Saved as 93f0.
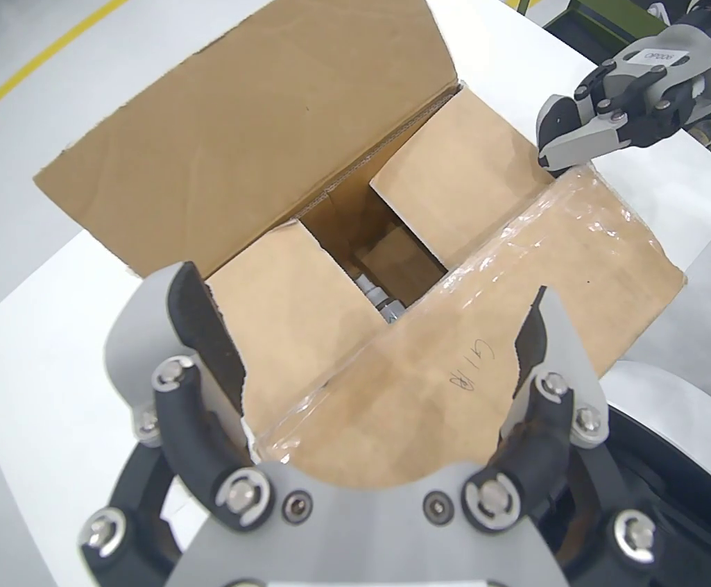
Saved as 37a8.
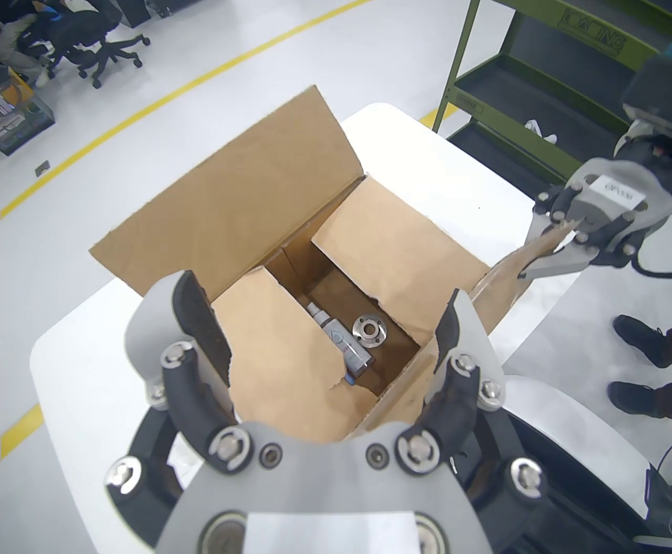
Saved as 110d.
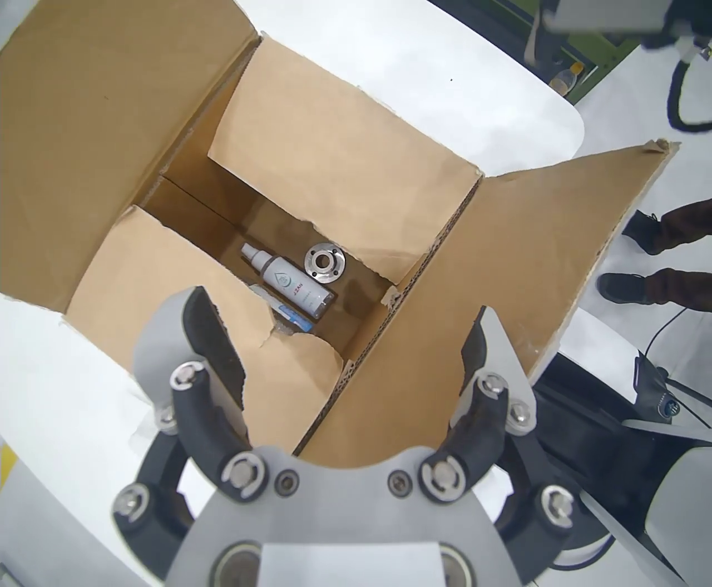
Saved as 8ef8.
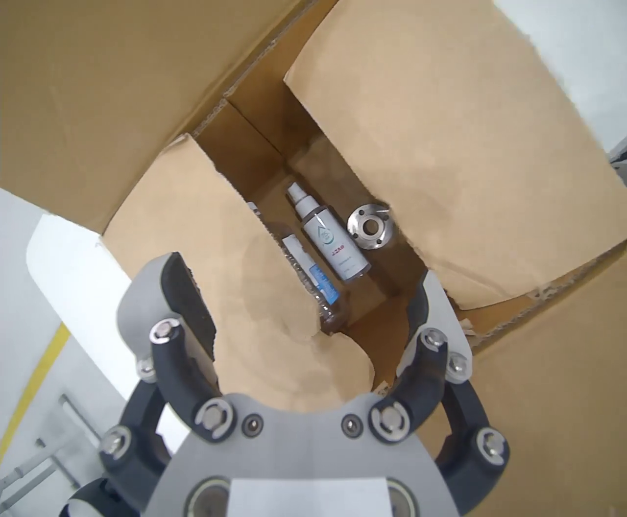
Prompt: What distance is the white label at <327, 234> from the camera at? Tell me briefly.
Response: Maybe 251 millimeters.

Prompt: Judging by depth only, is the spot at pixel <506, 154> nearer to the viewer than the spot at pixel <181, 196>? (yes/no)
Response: yes

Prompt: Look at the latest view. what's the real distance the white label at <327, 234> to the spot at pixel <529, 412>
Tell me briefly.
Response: Straight line: 202 millimeters.

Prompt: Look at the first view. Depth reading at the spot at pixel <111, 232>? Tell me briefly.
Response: 239 millimeters from the camera.

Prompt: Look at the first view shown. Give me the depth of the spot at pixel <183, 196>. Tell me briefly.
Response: Roughly 246 millimeters from the viewpoint.

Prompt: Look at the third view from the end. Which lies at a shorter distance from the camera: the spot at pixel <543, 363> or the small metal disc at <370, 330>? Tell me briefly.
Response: Closer: the small metal disc at <370, 330>

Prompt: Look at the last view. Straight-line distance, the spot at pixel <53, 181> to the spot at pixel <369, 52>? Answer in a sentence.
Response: The distance is about 233 millimeters.

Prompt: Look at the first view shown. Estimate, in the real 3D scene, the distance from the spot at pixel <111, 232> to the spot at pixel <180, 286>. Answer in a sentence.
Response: The distance is about 196 millimeters.

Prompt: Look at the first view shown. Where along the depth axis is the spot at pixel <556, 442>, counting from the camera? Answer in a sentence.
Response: That's 72 millimeters.

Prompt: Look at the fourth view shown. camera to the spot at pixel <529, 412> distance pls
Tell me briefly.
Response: Somewhere near 121 millimeters.

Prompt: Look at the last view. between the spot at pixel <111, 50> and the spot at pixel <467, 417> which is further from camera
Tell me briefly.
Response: The spot at pixel <111, 50>.

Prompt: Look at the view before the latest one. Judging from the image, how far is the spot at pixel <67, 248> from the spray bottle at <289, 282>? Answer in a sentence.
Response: I'd say 202 millimeters.

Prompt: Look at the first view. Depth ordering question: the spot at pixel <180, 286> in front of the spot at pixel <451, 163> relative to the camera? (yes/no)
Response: yes

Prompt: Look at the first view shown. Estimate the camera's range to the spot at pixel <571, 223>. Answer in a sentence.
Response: It's roughly 226 millimeters from the lens.

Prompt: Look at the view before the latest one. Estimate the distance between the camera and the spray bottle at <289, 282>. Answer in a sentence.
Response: I'd say 321 millimeters.

